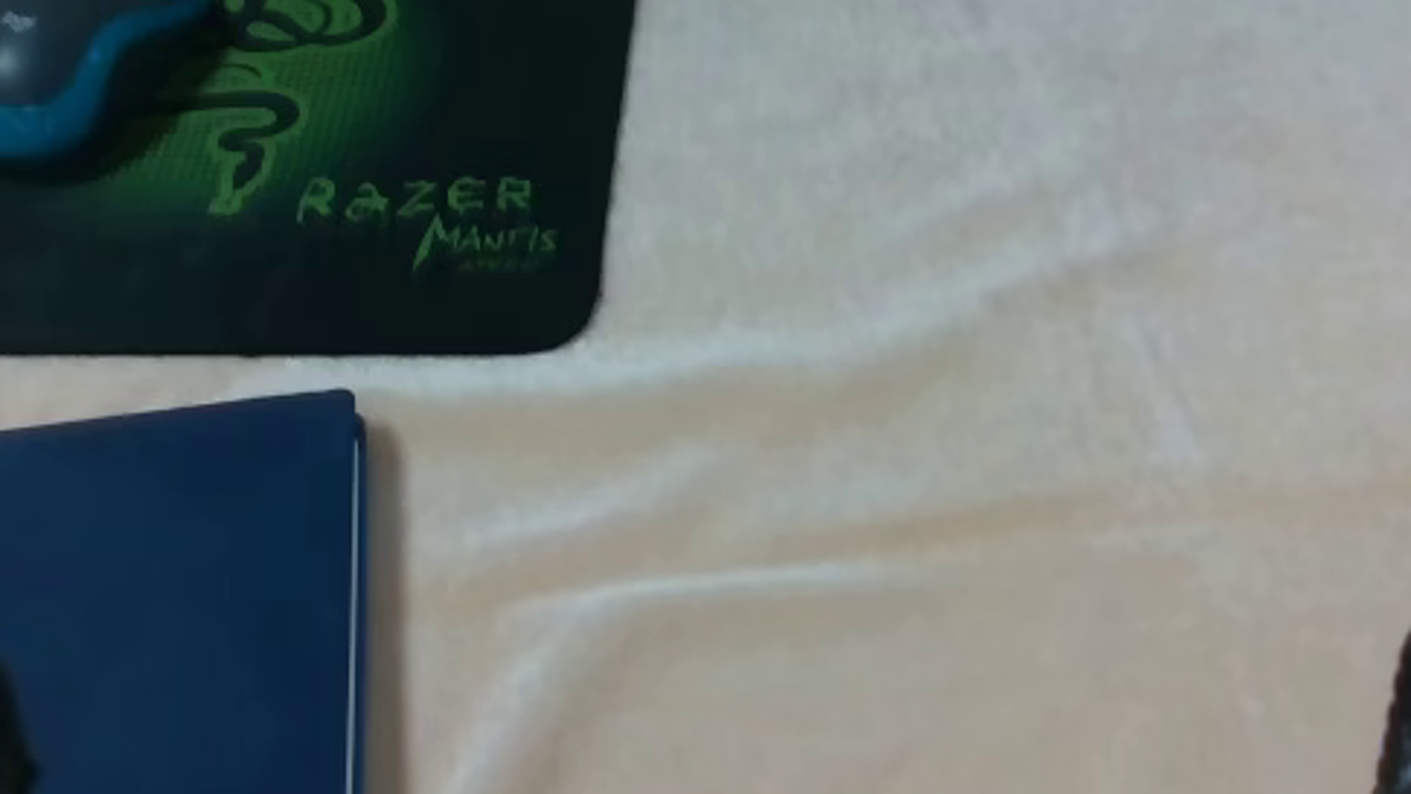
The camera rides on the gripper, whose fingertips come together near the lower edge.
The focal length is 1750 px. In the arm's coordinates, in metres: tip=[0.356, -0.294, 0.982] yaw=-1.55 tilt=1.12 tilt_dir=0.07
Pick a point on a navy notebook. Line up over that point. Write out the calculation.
Navy notebook: at (158, 574)
Spot straight below the gripper: below the image
Error right in the image ≈ -0.146 m
Error up in the image ≈ 0.184 m
Image right, in the arm's axes = (cos(yaw), sin(yaw)) = (cos(-1.55), sin(-1.55)) = (0.021, -1.000)
Image up, in the arm's axes = (-sin(yaw), cos(yaw)) = (1.000, 0.021)
Move = error right × image right + error up × image up = -0.146 × (0.021, -1.000) + 0.184 × (1.000, 0.021) = (0.181, 0.150) m
New position = tip + move = (0.356, -0.294) + (0.181, 0.150) = (0.537, -0.144) m
Length of the move = √(0.181² + 0.150²) = 0.235 m
Lined up before moving (within 0.02 m)? 0.235 ≥ 0.02, so no
